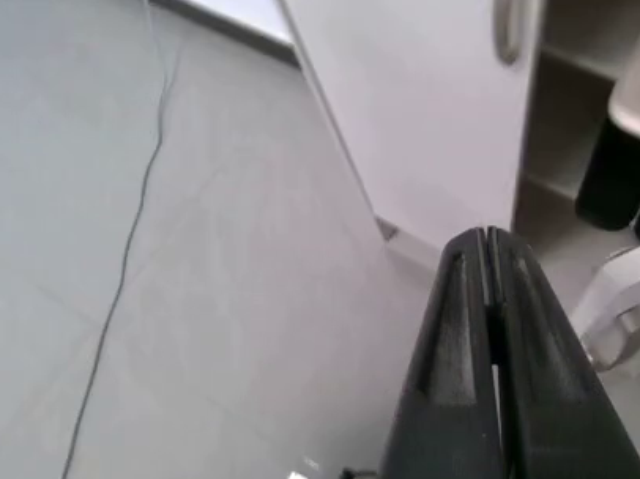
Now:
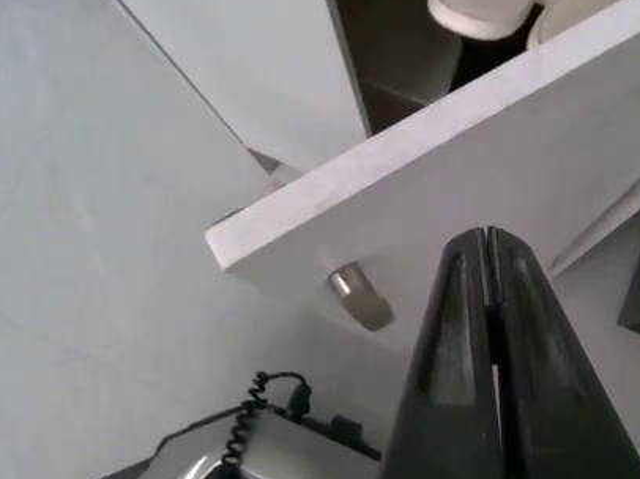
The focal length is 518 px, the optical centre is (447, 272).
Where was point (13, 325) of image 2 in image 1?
[142, 357]
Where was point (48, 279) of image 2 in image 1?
[178, 319]
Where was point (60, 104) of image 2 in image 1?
[215, 168]
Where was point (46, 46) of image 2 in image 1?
[212, 120]
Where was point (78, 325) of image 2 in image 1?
[196, 363]
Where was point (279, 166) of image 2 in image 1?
[397, 233]
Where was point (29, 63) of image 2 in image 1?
[196, 133]
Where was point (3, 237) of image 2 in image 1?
[148, 277]
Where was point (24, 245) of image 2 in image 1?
[163, 286]
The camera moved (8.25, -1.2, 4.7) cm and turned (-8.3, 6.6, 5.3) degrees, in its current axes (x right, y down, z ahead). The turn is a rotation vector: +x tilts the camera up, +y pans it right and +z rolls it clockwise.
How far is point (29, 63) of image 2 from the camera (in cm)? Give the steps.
In image 1: (196, 133)
Lens distortion: small
Without the rotation = (196, 133) rotated by (8.3, -6.6, -5.3) degrees = (85, 66)
Shift in x = 85 - 29 = 56 px
Pixels from centre = 85 - 447 = -362 px
Depth = (focal length * move right - pixels from centre * move ahead) / shift = (518 * 8.25 - (-362) * 4.7) / 56 = (4273.5 - (-1701.4)) / 56 = 5974.9 / 56 = 106.7 cm
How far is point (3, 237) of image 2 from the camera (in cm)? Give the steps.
In image 1: (148, 277)
Lens distortion: small
Without the rotation = (148, 277) rotated by (8.3, -6.6, -5.3) degrees = (59, 232)
Shift in x = 59 - 3 = 56 px
Pixels from centre = 59 - 447 = -388 px
Depth = (focal length * move right - pixels from centre * move ahead) / shift = (518 * 8.25 - (-388) * 4.7) / 56 = (4273.5 - (-1823.6)) / 56 = 6097.1 / 56 = 108.9 cm
